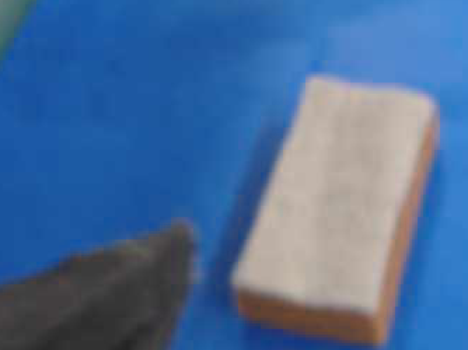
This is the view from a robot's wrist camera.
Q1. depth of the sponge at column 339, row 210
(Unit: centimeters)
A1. 33.7

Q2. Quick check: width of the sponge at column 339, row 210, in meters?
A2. 0.063

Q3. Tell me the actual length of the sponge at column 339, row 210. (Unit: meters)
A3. 0.108

